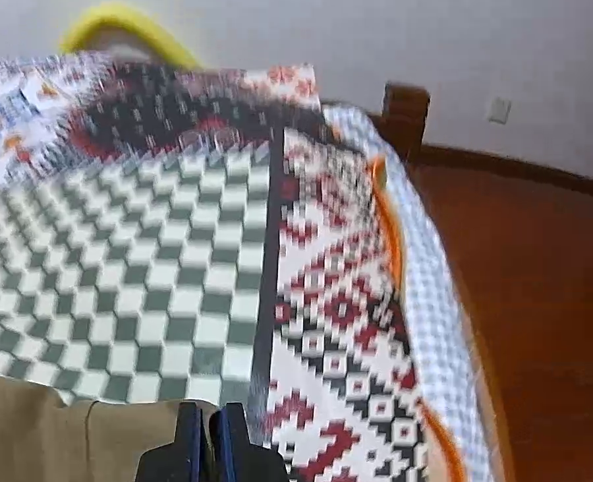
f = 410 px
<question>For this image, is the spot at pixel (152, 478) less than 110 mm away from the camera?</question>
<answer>yes</answer>
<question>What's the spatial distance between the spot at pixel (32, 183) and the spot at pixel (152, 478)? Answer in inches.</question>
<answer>I get 10.9 in.</answer>
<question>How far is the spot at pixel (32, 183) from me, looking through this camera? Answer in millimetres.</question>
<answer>Estimated at 266 mm.</answer>
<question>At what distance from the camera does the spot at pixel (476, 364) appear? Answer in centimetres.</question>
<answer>It's about 36.1 cm away.</answer>
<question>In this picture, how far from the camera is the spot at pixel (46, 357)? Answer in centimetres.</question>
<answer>The camera is 17.1 cm from the spot at pixel (46, 357).</answer>
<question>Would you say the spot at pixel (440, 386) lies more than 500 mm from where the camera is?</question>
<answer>no</answer>
